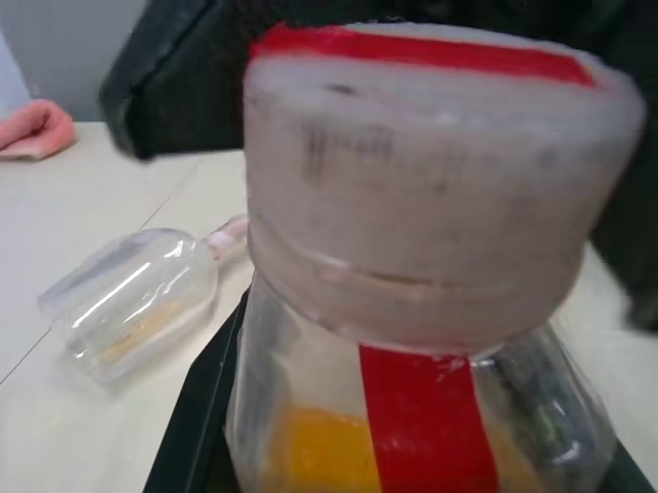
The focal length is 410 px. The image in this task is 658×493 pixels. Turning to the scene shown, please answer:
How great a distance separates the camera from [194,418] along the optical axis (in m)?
0.06

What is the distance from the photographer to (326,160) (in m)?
0.07

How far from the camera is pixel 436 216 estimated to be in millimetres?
67

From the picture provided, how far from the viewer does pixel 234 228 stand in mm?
287

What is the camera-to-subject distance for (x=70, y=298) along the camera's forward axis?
21.6 cm

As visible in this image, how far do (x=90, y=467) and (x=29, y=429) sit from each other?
0.172 ft

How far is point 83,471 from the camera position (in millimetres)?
203

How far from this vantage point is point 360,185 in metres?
0.07

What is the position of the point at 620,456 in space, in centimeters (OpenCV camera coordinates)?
(4.4, 3.1, 6.2)

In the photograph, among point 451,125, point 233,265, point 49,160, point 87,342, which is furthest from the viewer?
point 49,160

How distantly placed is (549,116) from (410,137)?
0.02 meters

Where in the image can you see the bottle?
[411,411]

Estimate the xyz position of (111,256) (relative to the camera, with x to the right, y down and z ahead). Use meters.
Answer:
(-0.127, 0.002, 0.235)

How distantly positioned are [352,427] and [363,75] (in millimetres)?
55

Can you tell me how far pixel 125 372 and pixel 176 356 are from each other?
32mm

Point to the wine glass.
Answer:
[134,299]

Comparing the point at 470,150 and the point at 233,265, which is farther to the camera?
the point at 233,265

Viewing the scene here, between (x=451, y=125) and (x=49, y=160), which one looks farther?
(x=49, y=160)

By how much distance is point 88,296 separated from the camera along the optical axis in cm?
21.8
